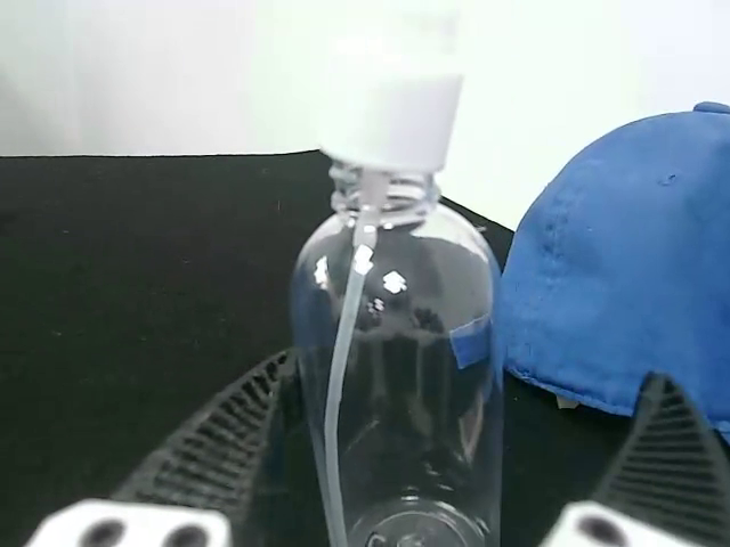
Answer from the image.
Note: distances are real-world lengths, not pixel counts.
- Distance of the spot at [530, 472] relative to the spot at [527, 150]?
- About 32.6 cm.
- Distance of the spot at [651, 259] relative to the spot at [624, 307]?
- About 2.1 cm.
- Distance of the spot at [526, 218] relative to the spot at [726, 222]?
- About 7.7 cm.
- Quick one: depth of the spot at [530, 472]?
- About 17.1 cm.
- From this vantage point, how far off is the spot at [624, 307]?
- About 19.9 cm.
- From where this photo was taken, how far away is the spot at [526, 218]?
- About 24.2 cm.
